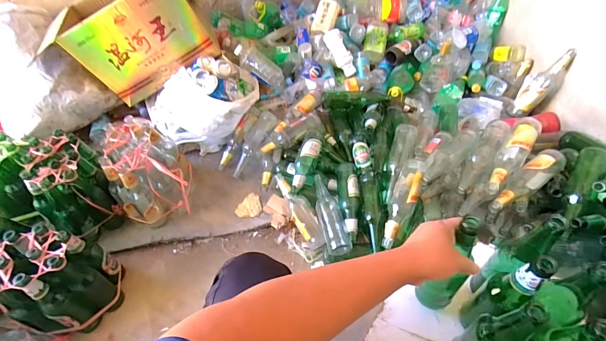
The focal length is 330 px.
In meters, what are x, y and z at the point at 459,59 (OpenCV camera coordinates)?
(0.611, -0.432, 1.285)

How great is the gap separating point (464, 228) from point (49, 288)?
87.8cm

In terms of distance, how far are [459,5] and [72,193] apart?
1.57m

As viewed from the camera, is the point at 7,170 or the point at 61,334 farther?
the point at 7,170

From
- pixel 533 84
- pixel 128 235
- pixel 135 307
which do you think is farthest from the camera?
pixel 533 84

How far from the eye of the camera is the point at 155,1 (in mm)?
1016

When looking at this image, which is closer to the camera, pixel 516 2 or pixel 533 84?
pixel 533 84

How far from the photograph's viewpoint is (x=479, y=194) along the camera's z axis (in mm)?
894

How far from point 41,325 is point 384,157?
99.6cm

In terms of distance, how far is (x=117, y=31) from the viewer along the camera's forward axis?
1.03 metres

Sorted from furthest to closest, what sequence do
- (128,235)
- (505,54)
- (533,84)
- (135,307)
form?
1. (505,54)
2. (533,84)
3. (128,235)
4. (135,307)

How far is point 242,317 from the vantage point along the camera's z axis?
0.30 m

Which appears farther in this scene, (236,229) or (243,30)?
(243,30)

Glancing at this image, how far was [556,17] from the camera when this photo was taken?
1086 mm

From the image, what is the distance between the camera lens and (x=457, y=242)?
46.6 cm

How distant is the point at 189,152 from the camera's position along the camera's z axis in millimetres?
1219

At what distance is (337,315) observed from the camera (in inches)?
13.86

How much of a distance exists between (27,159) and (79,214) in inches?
7.54

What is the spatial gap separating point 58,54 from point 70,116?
21.2cm

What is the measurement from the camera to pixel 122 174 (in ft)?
2.80

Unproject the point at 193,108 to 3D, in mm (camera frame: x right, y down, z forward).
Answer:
(-364, -206, 1083)

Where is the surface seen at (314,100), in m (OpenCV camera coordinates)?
(0.044, -0.257, 1.199)

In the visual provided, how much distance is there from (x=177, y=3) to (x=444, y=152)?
0.94 metres
